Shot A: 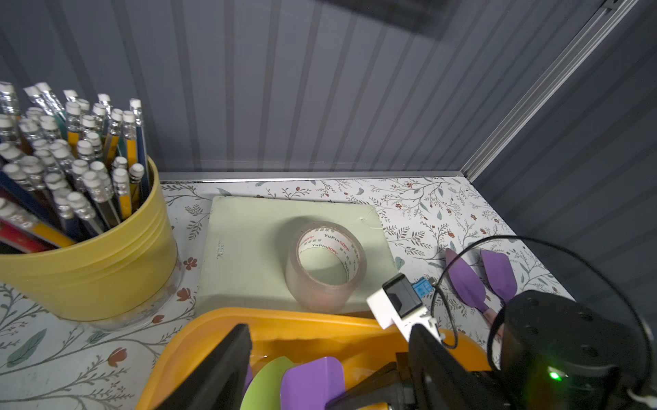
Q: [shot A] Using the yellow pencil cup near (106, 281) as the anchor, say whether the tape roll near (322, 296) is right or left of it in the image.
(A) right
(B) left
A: (A)
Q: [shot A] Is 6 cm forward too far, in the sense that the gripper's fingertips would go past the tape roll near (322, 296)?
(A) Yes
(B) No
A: (B)
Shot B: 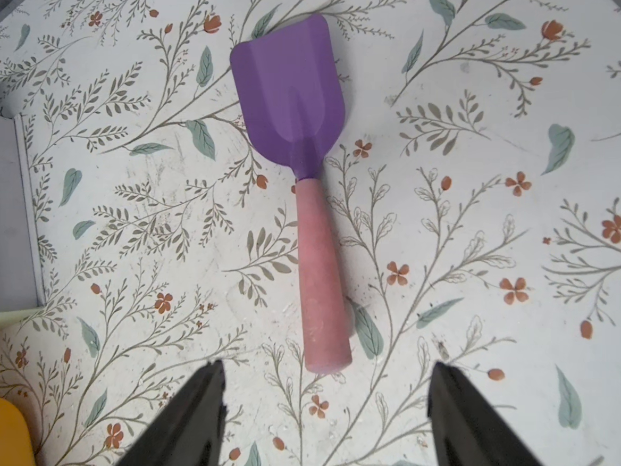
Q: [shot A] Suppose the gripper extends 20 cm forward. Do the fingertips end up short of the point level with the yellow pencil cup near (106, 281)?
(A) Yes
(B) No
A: (B)
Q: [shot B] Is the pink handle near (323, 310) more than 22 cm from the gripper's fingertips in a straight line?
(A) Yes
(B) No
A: (B)
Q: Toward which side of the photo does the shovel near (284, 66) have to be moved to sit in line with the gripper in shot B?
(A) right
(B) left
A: (A)
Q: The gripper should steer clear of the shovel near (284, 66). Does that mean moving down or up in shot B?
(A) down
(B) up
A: (A)
